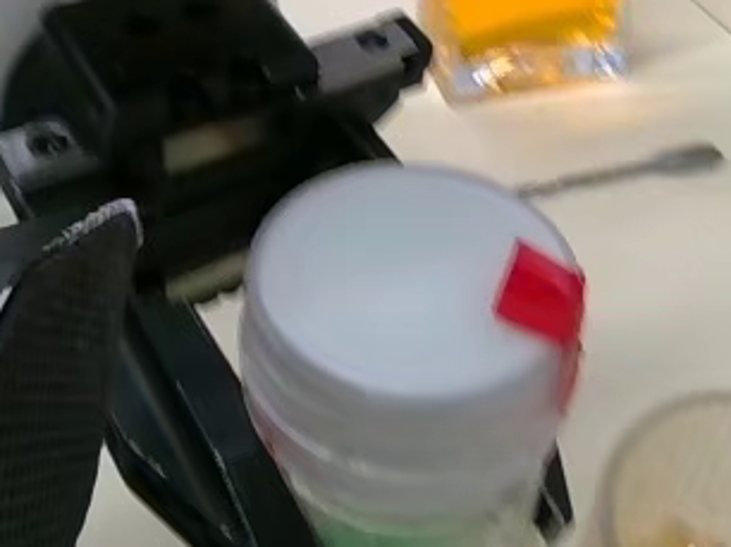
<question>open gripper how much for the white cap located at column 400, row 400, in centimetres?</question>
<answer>Around 3.5 centimetres across.</answer>
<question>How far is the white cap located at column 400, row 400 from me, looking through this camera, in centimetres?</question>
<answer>Approximately 9.7 centimetres.</answer>
